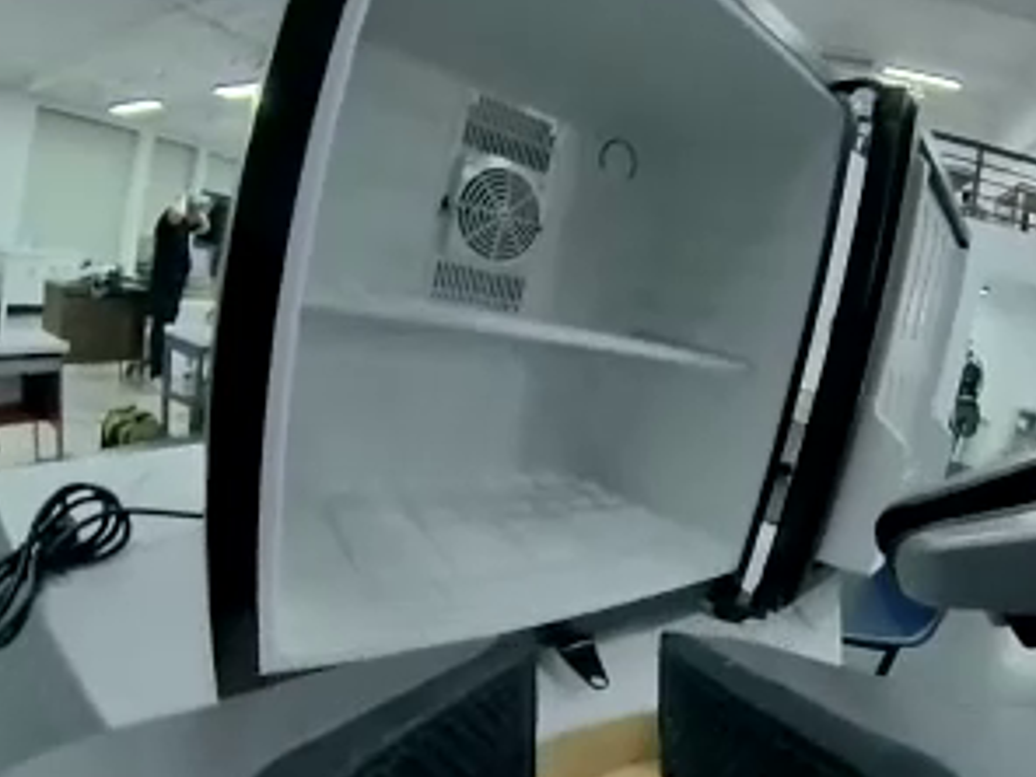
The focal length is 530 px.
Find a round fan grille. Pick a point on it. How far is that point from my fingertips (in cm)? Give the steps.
Where the fingertips would meet: at (632, 616), depth: about 11.0 cm
Round fan grille: at (498, 208), depth: about 44.2 cm
Forward = object depth - fingertip depth = 44.2 - 11.0 = 33.2 cm
Right of the fingertips: about -9.3 cm
Down from the fingertips: about -19.7 cm
Total distance = sqrt(forward^2 + right^2 + down^2) = sqrt(33.2^2 + (-9.3)^2 + (-19.7)^2) = 39.7 cm
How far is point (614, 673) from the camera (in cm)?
34.6
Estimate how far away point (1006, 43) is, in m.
4.29
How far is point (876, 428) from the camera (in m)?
0.42
